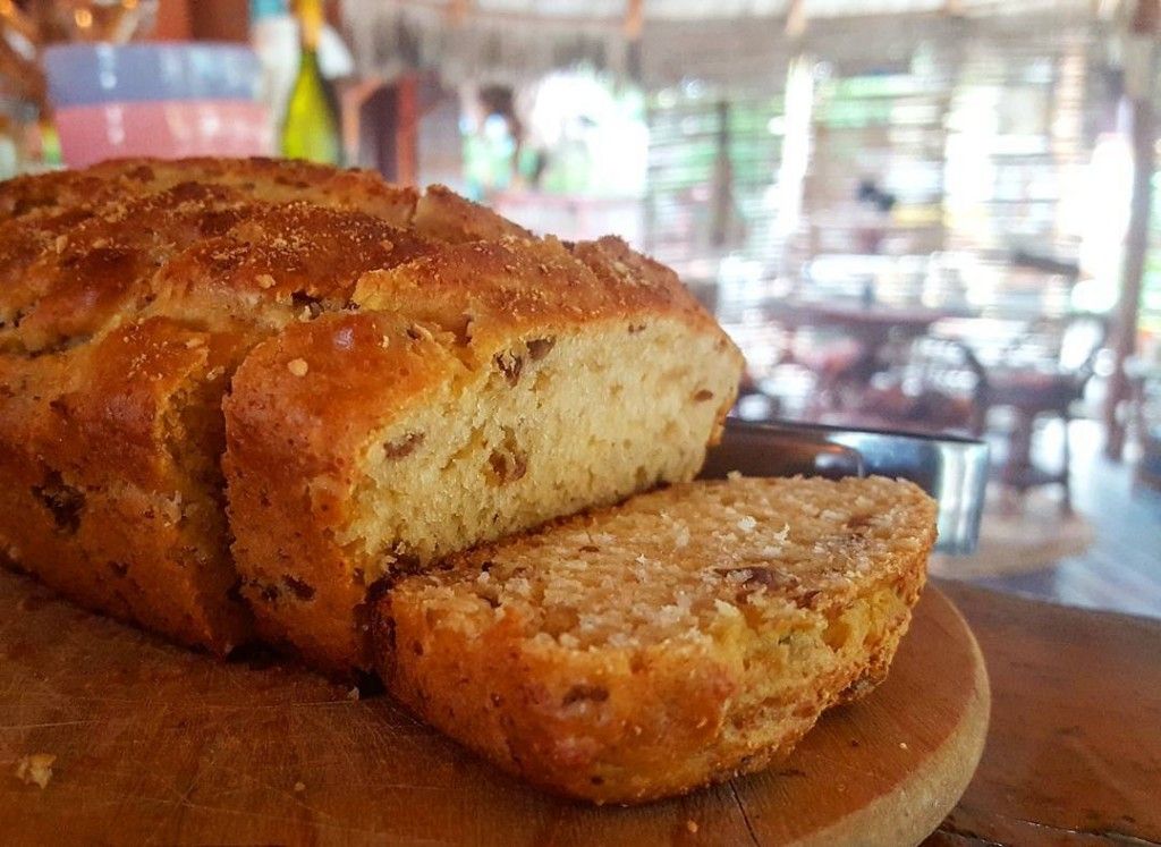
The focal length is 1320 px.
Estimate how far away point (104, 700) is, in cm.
51.9
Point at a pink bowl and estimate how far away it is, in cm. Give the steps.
Position in the image: (162, 130)
Endpoints: (60, 133), (272, 128)
Size in the image = √((272 − 60)² + (133 − 128)²) = 212 px
Actual size ≈ 12.7 cm
Depth = focal length × actual size / size in the image = 1320 × 12.7 / 212 = 79.1 cm
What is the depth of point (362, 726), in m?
0.503
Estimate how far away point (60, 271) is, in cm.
58.5
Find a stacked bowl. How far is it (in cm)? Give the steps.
Position in the image: (155, 100)
Endpoints: (49, 95), (264, 107)
Size in the image = √((264 − 49)² + (107 − 95)²) = 215 px
Actual size ≈ 12.8 cm
Depth = focal length × actual size / size in the image = 1320 × 12.8 / 215 = 78.6 cm
